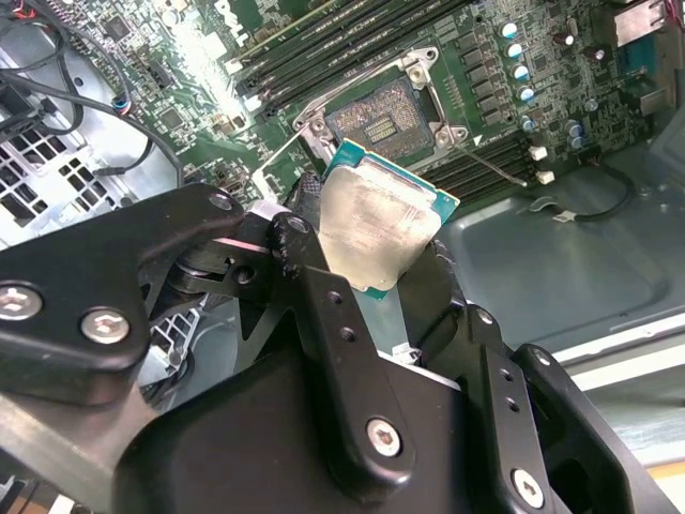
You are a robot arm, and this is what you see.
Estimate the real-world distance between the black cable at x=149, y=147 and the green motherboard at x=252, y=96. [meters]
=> 0.091 meters
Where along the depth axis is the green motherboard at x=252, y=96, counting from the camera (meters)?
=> 0.263 meters
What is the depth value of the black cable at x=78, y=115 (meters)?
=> 0.273 meters
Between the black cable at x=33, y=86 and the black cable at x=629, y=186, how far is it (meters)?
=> 0.369 meters
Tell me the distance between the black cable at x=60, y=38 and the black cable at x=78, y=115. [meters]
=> 0.045 meters
